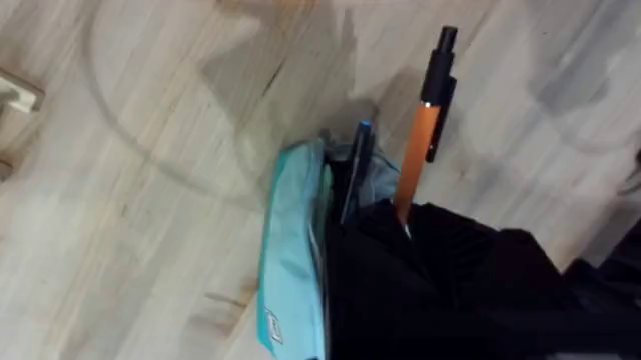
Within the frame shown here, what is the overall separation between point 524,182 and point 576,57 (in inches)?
5.13

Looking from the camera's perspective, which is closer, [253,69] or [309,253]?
[309,253]

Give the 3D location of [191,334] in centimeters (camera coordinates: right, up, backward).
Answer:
(-13.0, -15.6, -37.7)

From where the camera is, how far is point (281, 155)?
1.066ft

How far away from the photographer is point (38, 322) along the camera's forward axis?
1.127 ft

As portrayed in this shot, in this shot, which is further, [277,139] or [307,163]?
[277,139]

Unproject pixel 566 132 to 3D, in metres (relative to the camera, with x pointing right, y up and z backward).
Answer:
(0.259, 0.053, -0.379)

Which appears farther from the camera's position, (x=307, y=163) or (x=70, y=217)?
(x=70, y=217)

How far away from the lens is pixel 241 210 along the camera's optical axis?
344 mm

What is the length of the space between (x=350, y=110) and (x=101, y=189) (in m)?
0.228

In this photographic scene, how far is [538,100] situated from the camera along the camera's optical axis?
36.2 cm

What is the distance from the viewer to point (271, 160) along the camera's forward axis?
0.333 meters

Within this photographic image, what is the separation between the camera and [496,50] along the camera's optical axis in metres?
0.338

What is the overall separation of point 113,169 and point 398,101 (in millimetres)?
257

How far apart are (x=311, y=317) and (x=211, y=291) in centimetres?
13.1

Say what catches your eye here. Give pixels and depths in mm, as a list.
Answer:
- dark pen (353, 174): 296 mm
- bag (290, 250): 273 mm
- orange pen (416, 150): 185 mm

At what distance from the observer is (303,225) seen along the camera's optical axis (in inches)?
9.97

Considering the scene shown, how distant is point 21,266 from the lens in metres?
0.324
